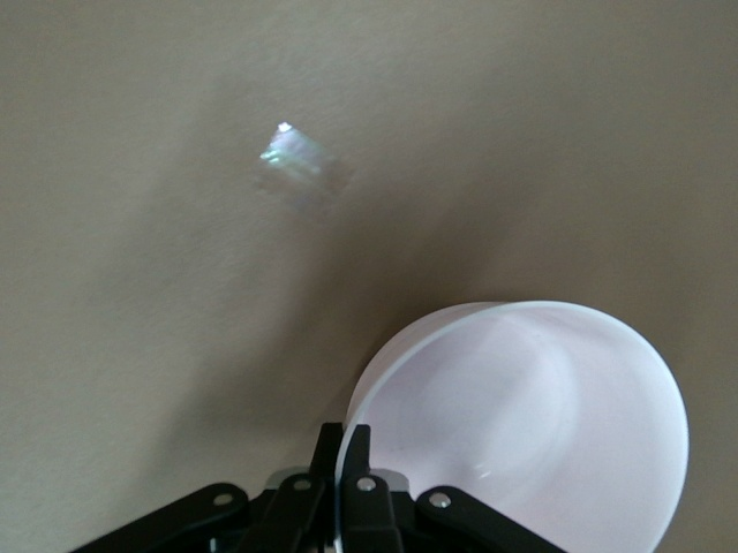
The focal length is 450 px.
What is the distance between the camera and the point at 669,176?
0.554 feet

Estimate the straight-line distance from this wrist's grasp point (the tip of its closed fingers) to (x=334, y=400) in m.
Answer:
0.018

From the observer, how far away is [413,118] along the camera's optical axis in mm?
153

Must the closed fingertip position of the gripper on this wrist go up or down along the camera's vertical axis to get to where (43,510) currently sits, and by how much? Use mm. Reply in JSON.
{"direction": "down", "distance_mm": 22}

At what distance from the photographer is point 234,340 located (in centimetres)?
16.0

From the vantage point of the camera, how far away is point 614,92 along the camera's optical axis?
160 mm

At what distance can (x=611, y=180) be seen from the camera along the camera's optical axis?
16.6 cm

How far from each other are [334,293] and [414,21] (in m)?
0.095

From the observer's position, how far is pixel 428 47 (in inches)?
5.85

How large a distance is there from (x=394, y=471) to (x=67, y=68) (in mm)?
178

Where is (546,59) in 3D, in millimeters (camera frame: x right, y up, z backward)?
(60, 77, -154)

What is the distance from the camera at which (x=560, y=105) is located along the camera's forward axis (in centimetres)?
15.8

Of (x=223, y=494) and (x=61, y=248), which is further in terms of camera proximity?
(x=61, y=248)

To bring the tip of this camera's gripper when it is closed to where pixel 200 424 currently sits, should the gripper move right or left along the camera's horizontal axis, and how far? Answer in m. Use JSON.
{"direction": "left", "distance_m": 0.053}

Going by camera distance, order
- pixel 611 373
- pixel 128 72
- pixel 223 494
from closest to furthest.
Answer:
pixel 223 494 → pixel 128 72 → pixel 611 373

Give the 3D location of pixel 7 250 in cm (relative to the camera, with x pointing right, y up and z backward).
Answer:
(-11.9, 1.0, -14.5)

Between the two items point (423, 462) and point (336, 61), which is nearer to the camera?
point (336, 61)

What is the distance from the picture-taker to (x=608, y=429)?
0.542ft

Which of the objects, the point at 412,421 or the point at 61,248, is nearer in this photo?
the point at 61,248

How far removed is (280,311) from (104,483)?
93 millimetres

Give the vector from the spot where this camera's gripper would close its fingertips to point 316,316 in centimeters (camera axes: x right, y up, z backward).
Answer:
(-1.0, 5.0, 0.2)

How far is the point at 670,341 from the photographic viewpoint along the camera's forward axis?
0.601 ft

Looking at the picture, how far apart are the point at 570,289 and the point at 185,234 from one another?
0.470ft

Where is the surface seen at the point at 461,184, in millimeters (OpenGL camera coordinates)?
(32, 34, -159)

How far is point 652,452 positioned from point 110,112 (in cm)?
21.2

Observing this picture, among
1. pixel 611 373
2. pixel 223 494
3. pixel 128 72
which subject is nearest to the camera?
pixel 223 494

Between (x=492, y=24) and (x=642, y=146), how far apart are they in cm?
7.2
